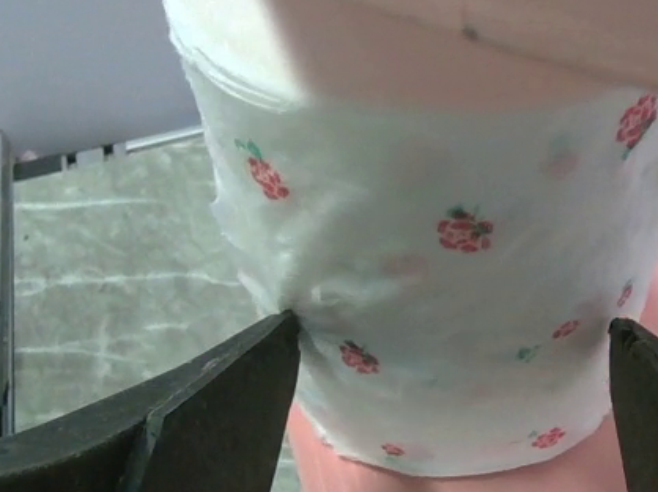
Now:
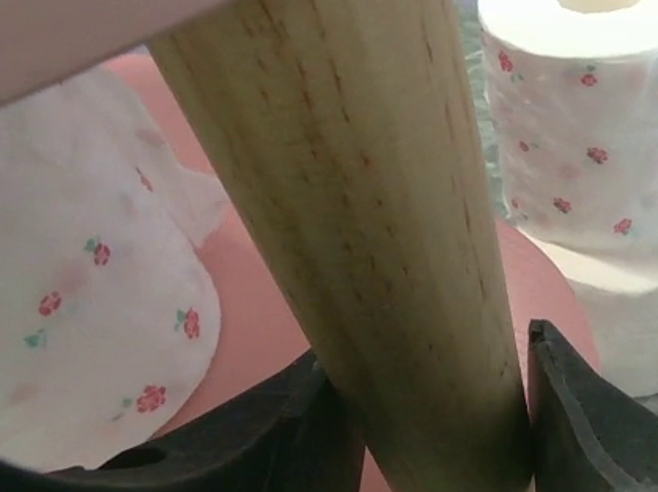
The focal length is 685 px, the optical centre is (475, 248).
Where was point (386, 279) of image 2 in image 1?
moved
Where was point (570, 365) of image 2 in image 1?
on the gripper
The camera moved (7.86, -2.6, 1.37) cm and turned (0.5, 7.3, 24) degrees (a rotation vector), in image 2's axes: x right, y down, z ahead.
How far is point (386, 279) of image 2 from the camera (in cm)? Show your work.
Match in image 1: it moved, so can't triangulate
Depth: about 8.2 cm
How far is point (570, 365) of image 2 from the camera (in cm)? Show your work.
Match in image 1: it moves with the camera, so can't triangulate
Depth: about 11.4 cm
